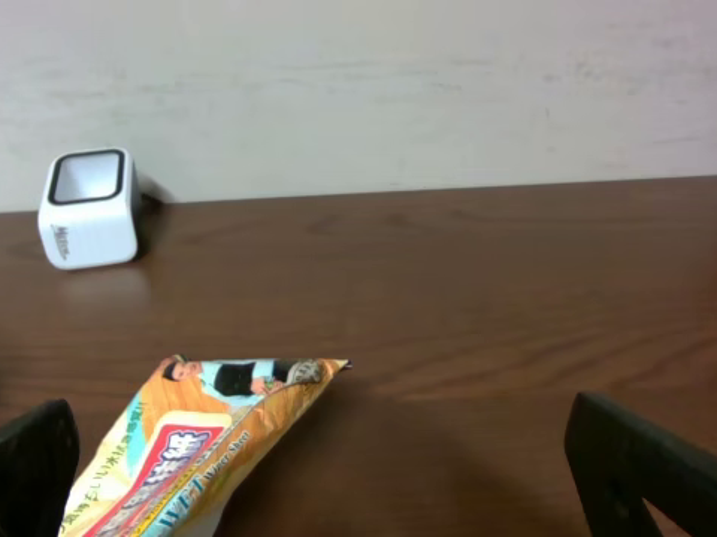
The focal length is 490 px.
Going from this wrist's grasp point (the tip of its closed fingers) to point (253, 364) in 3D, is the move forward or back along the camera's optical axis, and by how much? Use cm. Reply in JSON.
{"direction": "forward", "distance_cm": 16.3}

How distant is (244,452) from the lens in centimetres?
20.1

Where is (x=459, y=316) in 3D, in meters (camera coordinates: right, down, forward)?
(0.078, 0.038, 0.389)

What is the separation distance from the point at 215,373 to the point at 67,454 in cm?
17.6

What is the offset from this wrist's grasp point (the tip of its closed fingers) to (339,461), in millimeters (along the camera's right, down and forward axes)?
(-2, 75, 181)

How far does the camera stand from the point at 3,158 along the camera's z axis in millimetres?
543

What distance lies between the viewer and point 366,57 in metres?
0.527

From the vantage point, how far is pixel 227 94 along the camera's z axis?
1.746 ft

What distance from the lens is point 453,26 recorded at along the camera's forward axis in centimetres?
52.1

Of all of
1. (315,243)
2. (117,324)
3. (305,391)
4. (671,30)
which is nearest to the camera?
(305,391)

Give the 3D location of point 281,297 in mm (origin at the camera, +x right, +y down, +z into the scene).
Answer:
(-67, 25, 417)

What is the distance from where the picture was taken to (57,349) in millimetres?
358

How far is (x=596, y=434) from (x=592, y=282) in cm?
37.3

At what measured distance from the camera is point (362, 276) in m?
0.444

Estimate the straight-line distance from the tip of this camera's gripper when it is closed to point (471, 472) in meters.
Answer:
0.203

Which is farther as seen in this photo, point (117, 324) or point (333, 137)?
point (333, 137)

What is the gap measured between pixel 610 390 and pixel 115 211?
0.426 metres

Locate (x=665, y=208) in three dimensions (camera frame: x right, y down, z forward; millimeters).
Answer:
(332, -66, 556)

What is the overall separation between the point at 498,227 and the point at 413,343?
215 millimetres

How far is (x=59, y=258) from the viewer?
44.3 centimetres

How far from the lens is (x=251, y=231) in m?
0.522

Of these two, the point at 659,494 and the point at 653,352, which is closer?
the point at 659,494

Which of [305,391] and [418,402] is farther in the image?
[418,402]

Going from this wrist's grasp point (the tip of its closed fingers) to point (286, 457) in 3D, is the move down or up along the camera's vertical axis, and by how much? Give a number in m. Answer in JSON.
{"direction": "down", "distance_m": 0.075}

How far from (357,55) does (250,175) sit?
0.608 feet

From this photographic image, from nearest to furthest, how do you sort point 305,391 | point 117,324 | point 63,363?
point 305,391, point 63,363, point 117,324

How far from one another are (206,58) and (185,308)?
0.929ft
